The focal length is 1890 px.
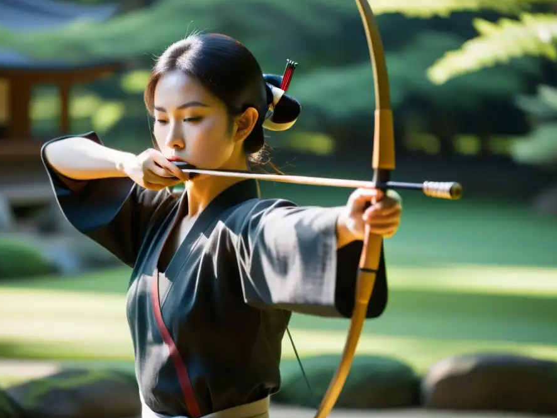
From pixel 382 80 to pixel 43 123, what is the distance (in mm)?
36201

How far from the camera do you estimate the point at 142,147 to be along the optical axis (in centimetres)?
3173

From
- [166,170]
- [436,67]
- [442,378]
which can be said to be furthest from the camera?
[436,67]

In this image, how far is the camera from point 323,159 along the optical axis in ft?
108

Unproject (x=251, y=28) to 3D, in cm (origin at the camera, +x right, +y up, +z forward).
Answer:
(-41, 272, 2840)

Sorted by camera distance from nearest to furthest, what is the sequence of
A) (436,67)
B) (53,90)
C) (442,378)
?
(442,378)
(436,67)
(53,90)

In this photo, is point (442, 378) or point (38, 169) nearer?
point (442, 378)

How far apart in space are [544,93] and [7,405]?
12419mm

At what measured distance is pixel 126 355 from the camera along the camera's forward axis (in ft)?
34.0

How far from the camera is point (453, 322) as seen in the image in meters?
12.5

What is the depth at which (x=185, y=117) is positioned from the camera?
3.18 m

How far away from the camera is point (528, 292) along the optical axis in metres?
14.8

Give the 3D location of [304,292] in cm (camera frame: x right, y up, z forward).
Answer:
(4, -12, 265)

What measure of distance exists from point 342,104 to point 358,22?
2.16m

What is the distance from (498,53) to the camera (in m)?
10.4

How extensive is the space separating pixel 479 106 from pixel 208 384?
29.0 meters

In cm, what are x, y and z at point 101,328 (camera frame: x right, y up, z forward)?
(-111, -75, 1185)

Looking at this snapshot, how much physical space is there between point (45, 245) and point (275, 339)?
14.4m

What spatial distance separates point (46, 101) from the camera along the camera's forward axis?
38.1 metres

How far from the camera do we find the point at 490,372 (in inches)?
317

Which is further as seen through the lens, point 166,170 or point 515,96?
point 515,96

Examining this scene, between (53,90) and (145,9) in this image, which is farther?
(53,90)

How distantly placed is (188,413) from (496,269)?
46.7 ft
